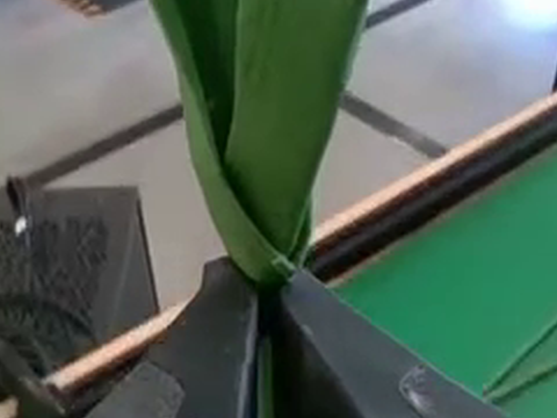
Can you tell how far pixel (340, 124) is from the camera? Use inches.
Pixel (340, 124) appears at a camera distance of 80 in.
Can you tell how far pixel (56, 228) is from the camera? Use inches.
Pixel (56, 228) appears at a camera distance of 37 in.
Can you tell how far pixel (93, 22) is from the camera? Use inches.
Pixel (93, 22) appears at a camera distance of 99 in.
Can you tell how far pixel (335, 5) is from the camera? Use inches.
Pixel (335, 5) appears at a camera distance of 3 in.
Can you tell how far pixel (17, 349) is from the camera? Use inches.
Pixel (17, 349) appears at a camera distance of 30 in.
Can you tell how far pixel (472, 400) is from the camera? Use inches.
Pixel (472, 400) appears at a camera distance of 3 in.
